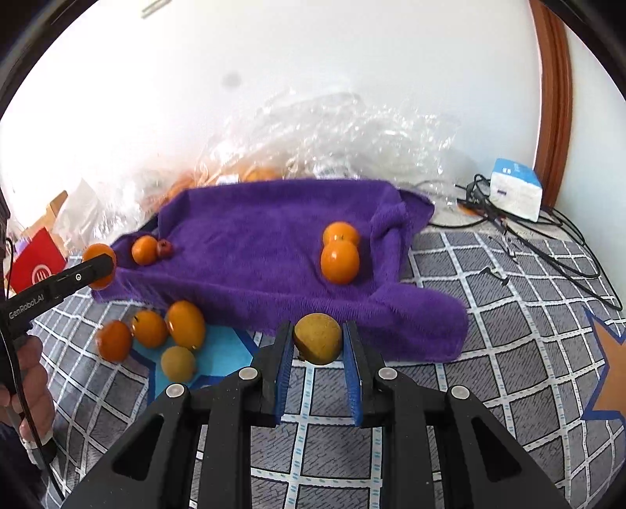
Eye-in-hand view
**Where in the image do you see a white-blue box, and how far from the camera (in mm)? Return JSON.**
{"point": [517, 188], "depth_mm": 246}

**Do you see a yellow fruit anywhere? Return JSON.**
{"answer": true}

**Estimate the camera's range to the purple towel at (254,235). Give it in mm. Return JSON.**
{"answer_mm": 274}

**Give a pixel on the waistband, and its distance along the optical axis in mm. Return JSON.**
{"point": null, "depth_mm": null}

